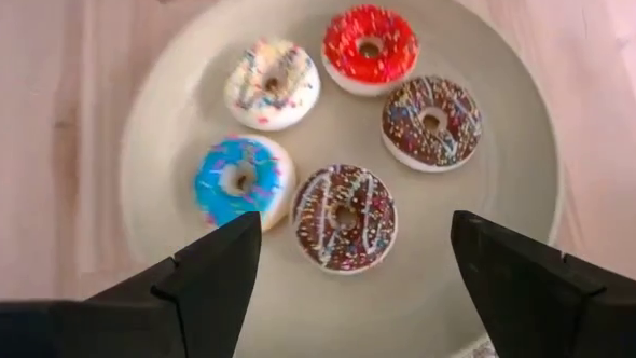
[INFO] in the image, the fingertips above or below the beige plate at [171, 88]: below
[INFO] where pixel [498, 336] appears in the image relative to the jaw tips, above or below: below
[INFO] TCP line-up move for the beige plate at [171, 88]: 8.9 centimeters left, 3.0 centimeters up
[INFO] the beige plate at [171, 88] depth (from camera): 17.5 centimeters
